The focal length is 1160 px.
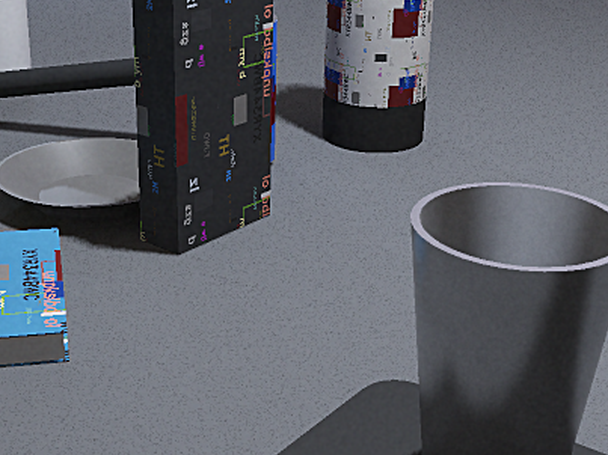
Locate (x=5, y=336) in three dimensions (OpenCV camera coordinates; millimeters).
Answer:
(-163, 60, 635)

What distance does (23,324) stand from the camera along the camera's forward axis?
648 millimetres

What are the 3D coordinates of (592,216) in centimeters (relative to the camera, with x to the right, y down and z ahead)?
(9.9, -0.4, 40.0)

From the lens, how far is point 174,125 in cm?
74.4

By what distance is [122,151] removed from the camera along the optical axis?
91.3 centimetres

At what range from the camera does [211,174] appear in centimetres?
78.4

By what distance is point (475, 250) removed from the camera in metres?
0.419

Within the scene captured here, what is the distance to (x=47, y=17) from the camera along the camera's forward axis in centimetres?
136.5

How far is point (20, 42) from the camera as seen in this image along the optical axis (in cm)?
114.3

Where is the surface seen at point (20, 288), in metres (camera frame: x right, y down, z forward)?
(-0.168, 0.036, 0.688)

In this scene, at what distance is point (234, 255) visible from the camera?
783 mm

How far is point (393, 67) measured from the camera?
37.22 inches
